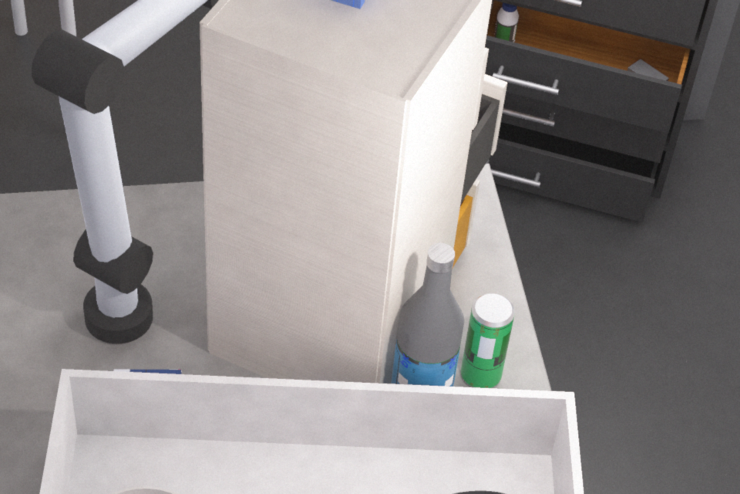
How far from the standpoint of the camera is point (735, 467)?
290.1 cm

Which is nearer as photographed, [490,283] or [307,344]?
[307,344]

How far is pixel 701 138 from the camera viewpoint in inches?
137.29

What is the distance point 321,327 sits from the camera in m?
1.847

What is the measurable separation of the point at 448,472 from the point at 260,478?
228 millimetres

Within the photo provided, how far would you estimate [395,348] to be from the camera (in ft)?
6.180

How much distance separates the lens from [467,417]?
1.859 metres

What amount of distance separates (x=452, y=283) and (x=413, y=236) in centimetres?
35.1

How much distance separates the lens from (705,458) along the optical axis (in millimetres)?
2909

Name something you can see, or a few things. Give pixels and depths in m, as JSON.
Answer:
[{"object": "bottle", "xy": [430, 327], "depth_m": 1.778}]

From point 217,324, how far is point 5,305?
0.297m

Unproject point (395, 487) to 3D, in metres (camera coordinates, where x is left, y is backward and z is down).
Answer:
(-0.030, -1.872, 0.288)

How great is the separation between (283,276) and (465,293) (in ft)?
1.170

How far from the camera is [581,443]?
9.564ft

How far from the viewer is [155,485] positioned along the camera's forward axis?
185.3 centimetres

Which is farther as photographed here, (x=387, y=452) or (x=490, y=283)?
(x=490, y=283)

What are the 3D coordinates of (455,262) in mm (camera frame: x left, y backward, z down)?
(-116, -2107, 20)

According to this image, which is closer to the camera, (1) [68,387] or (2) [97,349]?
(1) [68,387]
